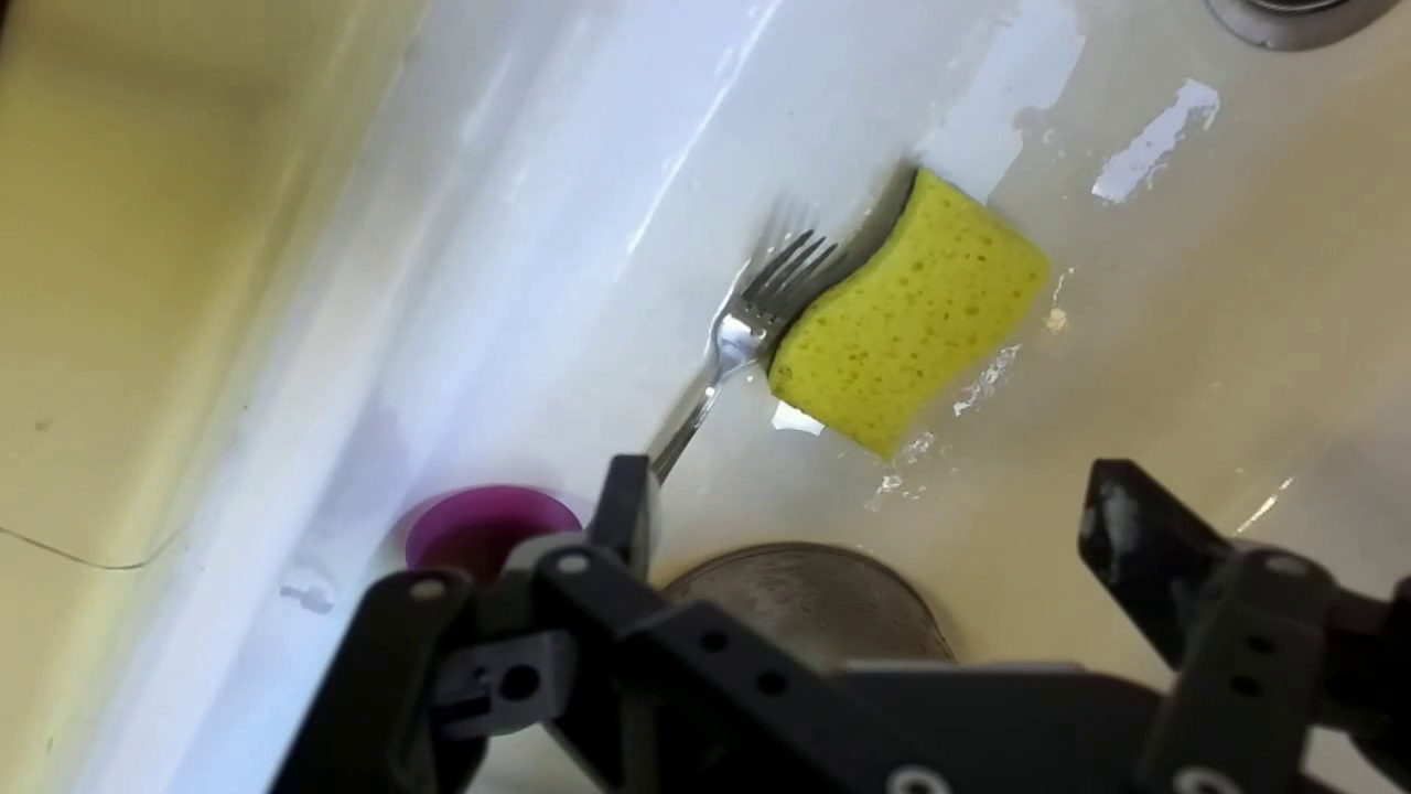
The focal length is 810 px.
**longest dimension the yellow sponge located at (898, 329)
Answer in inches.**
4.5 in

